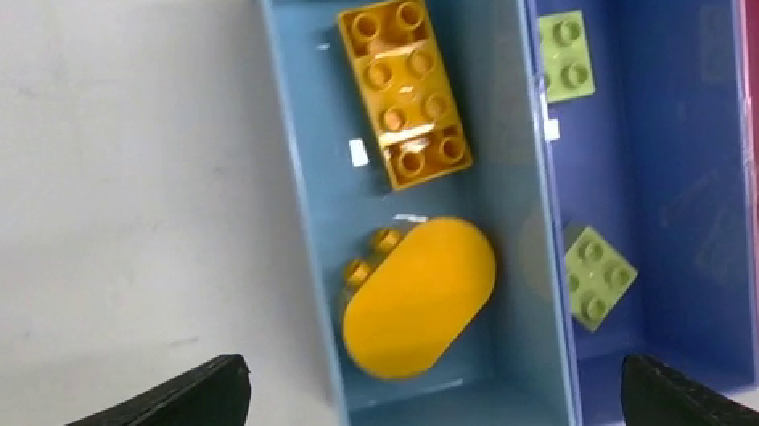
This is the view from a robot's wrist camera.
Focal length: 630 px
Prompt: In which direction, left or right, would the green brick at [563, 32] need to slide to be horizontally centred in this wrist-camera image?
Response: left

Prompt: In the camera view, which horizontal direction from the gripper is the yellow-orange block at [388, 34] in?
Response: left

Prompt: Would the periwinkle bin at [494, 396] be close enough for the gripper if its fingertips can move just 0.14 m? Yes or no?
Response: yes

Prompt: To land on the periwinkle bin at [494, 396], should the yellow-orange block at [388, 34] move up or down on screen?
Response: down

